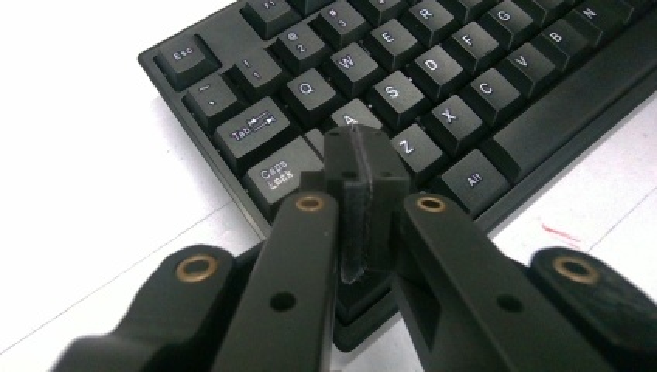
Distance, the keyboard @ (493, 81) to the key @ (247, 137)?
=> The distance is about 8.8cm.
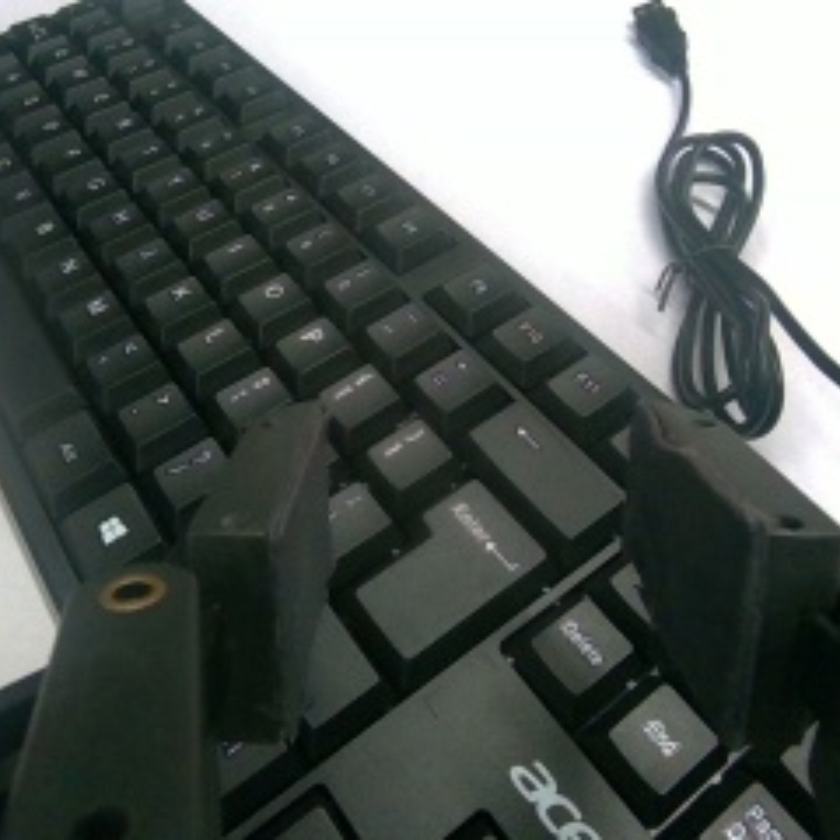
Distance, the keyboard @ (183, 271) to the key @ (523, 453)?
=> The distance is about 10.0cm.
